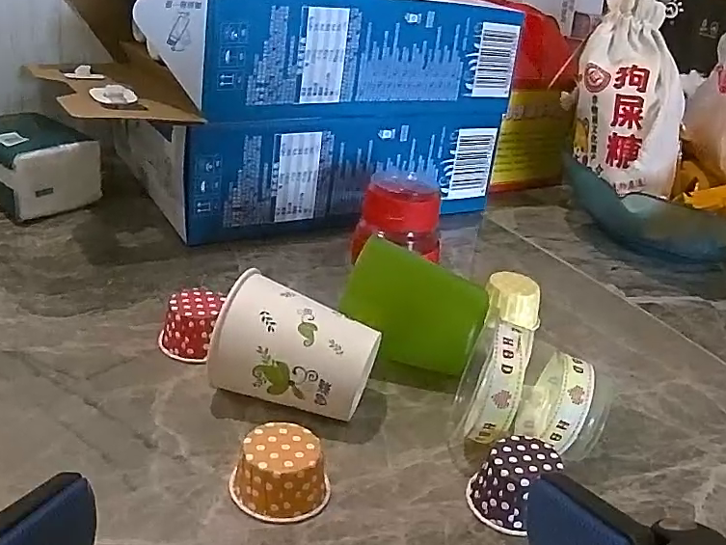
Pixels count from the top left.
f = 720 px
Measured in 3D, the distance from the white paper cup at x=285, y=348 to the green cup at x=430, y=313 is 97 mm.
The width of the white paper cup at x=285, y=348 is 59 mm.
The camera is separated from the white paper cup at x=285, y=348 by 374 mm.
